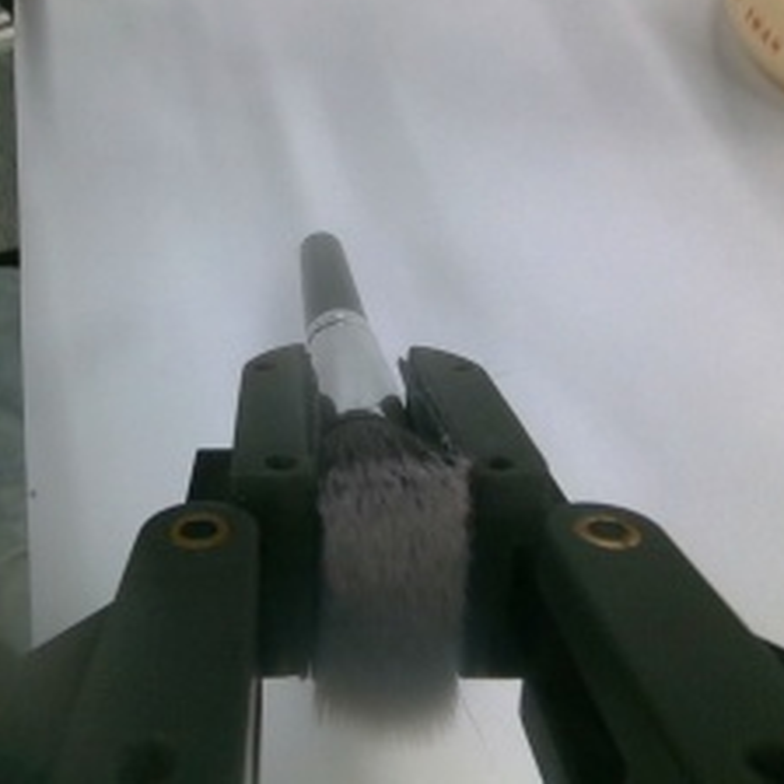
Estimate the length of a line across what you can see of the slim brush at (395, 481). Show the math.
Real size ~ 1.4 cm
Edge pixels: (322, 484), (465, 480)
Size in the image = sqrt((465 - 322)**2 + (484 - 480)**2) = 143 px
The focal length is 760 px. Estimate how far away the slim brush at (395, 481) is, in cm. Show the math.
Depth = focal length * real size / size in the image = 760 * 1.4 / 143 = 7.4 cm
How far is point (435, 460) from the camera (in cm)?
7.9
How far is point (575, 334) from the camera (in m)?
0.239
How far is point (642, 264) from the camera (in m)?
0.244
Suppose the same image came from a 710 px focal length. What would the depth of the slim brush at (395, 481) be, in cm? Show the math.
Depth = focal length * real size / size in the image = 710 * 1.4 / 143 = 7.0 cm
